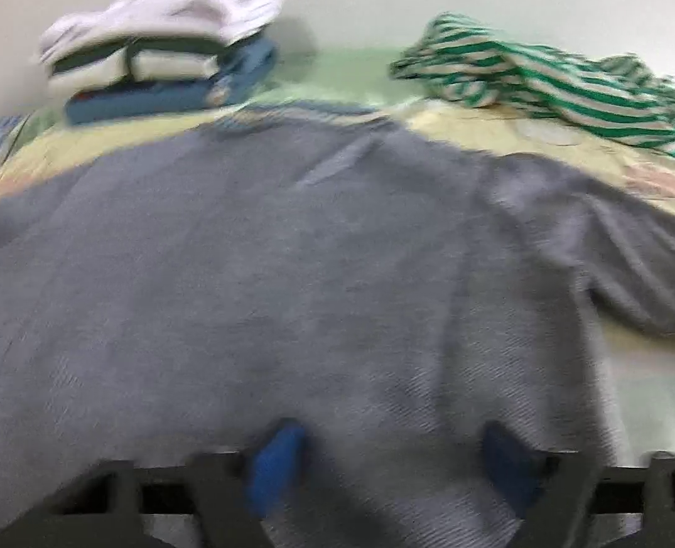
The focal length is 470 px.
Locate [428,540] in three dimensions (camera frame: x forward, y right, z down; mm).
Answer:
(126, 27, 82)

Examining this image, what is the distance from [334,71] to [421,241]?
1.289ft

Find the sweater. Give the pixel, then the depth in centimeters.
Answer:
(270, 283), 22.9 centimeters

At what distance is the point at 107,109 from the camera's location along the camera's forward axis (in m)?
0.469

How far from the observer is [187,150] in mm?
359

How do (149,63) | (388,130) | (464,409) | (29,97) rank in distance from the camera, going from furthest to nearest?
(29,97)
(149,63)
(388,130)
(464,409)

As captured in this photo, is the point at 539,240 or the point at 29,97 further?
the point at 29,97

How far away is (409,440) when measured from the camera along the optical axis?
0.157 meters

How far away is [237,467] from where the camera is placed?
0.086 metres

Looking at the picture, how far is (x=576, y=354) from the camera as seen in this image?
6.98 inches

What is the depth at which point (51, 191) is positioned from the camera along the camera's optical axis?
321 mm

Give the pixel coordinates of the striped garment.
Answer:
[559,80]

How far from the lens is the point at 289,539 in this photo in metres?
0.131

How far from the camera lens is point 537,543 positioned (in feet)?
0.177

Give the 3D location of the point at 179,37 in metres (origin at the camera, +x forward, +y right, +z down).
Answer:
(0.414, -0.166, -0.241)

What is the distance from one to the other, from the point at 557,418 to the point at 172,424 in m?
0.149

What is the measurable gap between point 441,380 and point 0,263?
0.293 metres

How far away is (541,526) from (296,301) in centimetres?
16.8

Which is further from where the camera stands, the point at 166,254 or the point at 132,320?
the point at 166,254
